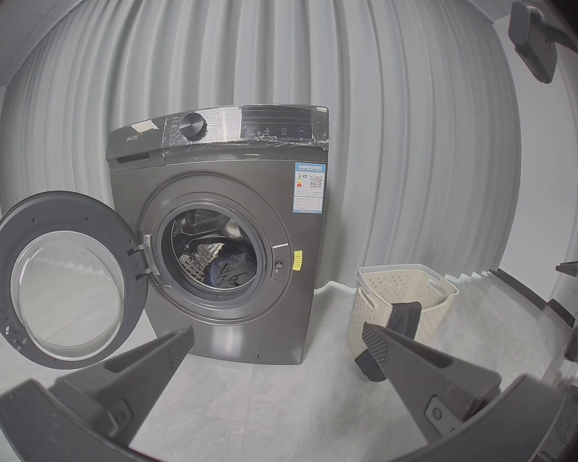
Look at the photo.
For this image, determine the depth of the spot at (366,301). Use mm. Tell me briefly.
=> The spot at (366,301) has a depth from the camera of 585 mm.
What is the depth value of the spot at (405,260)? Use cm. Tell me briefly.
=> The depth of the spot at (405,260) is 108.6 cm.
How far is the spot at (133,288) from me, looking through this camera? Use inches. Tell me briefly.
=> Along the camera's viewing axis, the spot at (133,288) is 14.9 in out.
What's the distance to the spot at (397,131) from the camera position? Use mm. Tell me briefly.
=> From the lens, the spot at (397,131) is about 843 mm away.
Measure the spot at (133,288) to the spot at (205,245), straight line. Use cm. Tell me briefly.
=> Straight-line distance, the spot at (133,288) to the spot at (205,245): 38.7 cm.
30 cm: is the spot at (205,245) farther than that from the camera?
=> yes
